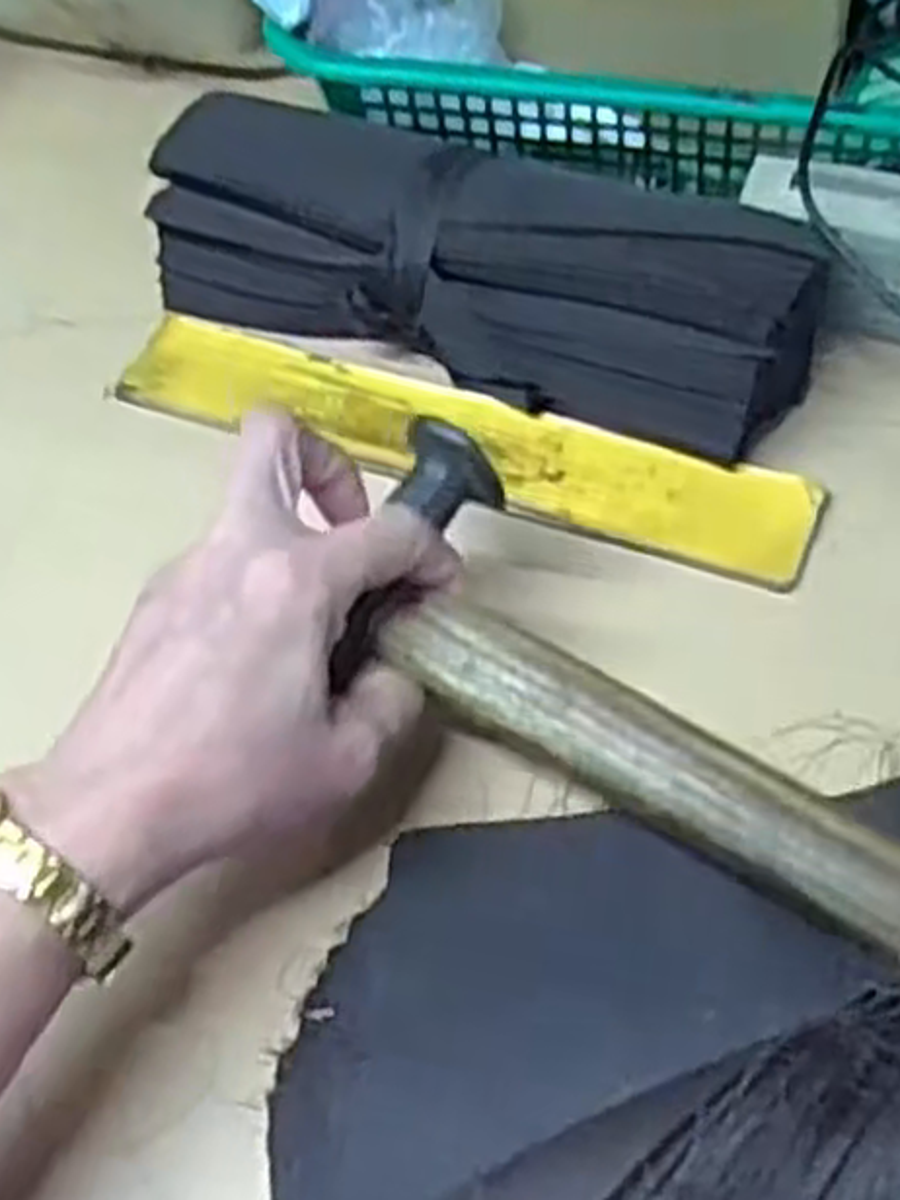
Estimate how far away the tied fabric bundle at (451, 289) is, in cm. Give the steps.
Edge pixels: (150, 169), (813, 358)
Physical span ≈ 26.8 cm
Apparent span = √((813 - 150)² + (358 - 169)²) = 689 px
Focal length ≈ 1380 px
Distance from the camera = focal length × physical span / apparent span = 1380 × 26.8 / 689 = 53.7 cm
